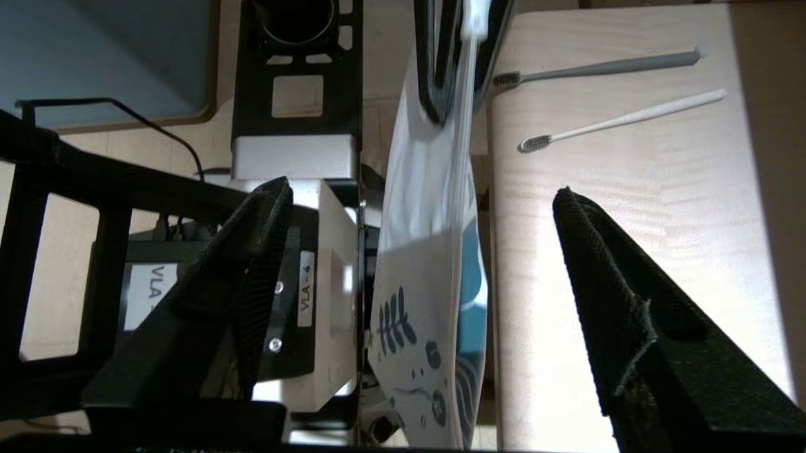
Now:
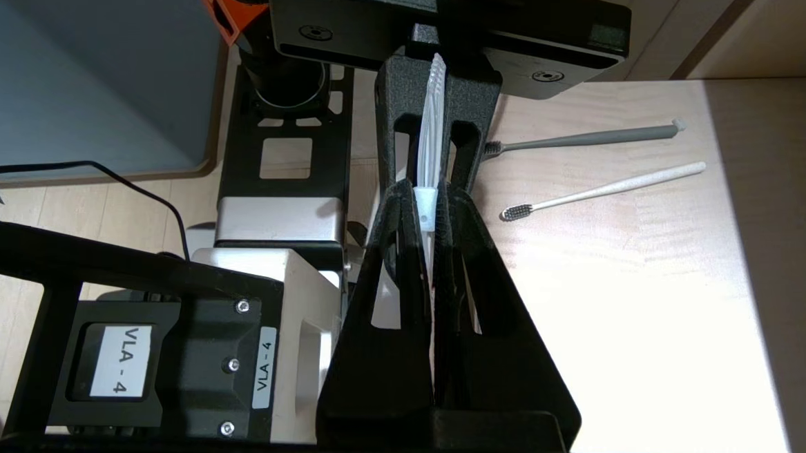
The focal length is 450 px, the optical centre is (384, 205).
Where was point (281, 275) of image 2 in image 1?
[315, 203]
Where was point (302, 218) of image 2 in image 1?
[317, 156]
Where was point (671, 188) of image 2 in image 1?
[690, 116]
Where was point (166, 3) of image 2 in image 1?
out of view
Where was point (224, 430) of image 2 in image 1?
[272, 346]
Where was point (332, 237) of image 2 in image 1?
[348, 174]
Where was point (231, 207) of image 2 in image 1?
[245, 147]
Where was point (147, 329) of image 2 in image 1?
[173, 267]
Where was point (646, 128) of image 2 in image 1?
[667, 56]
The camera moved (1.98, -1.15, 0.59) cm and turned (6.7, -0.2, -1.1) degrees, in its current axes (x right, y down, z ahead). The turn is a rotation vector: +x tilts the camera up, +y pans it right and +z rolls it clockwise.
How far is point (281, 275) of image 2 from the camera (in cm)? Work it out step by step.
Same point in image 1: (315, 203)
Lens distortion: small
With the camera's turn undone = (315, 203) rotated by (-6.7, 0.2, 1.1) degrees = (316, 254)
Shift in x = 316 − 281 = 35 px
Pixels from centre = 316 − 384 = -68 px
Depth = (focal length × move right − pixels from centre × move ahead) ÷ shift = (450 × 1.98 − (-68) × 0.59) ÷ 35 = (891 − (-40.12)) ÷ 35 = 931.12 ÷ 35 = 26.6 cm
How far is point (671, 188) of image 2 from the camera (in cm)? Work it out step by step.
Same point in image 1: (690, 116)
Lens distortion: small
With the camera's turn undone = (690, 116) rotated by (-6.7, 0.2, 1.1) degrees = (689, 175)
Shift in x = 689 − 671 = 18 px
Pixels from centre = 689 − 384 = 305 px
Depth = (focal length × move right − pixels from centre × move ahead) ÷ shift = (450 × 1.98 − 305 × 0.59) ÷ 18 = (891 − 179.95) ÷ 18 = 711.05 ÷ 18 = 39.5 cm
